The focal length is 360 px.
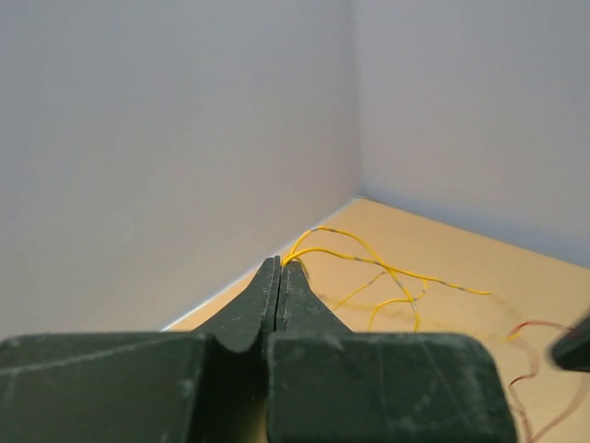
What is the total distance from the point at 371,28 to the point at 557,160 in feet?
1.57

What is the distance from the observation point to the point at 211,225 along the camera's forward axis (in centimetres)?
73.6

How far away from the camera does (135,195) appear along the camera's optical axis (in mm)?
603

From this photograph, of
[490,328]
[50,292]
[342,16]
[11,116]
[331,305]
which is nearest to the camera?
[11,116]

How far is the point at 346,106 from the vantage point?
3.004ft

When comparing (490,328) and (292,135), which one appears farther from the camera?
(292,135)

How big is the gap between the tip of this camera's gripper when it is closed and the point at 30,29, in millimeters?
504

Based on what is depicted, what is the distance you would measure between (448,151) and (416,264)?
0.27 m

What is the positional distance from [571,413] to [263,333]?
2.003ft

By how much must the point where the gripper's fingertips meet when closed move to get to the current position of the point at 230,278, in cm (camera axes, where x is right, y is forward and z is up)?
(-14.8, 67.1, -10.1)

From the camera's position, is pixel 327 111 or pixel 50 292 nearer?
pixel 50 292

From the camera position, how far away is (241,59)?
661 millimetres

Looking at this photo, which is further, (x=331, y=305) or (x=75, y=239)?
(x=331, y=305)

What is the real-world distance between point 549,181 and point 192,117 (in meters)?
0.69

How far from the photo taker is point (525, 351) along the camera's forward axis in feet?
1.89

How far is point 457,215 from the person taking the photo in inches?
34.70

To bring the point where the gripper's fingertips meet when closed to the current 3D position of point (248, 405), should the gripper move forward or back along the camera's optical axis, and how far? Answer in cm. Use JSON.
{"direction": "back", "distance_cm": 9.0}

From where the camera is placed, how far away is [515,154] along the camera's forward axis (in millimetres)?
723

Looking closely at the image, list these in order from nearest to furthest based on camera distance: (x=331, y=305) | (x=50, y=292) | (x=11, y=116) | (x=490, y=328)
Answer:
(x=11, y=116)
(x=50, y=292)
(x=490, y=328)
(x=331, y=305)

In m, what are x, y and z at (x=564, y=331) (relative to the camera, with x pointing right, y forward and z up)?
(0.447, 0.597, -0.176)

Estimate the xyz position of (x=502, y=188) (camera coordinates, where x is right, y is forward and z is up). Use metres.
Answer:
(0.444, 0.774, 0.082)

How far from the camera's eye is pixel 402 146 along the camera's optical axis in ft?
2.96

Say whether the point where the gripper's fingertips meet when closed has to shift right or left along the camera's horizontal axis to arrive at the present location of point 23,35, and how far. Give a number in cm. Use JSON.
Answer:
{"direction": "left", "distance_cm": 32.8}

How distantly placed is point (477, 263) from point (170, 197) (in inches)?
25.06

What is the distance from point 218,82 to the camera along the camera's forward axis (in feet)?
2.11

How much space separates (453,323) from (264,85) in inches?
22.66

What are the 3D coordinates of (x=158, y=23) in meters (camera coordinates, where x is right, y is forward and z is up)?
(-0.210, 0.538, 0.306)
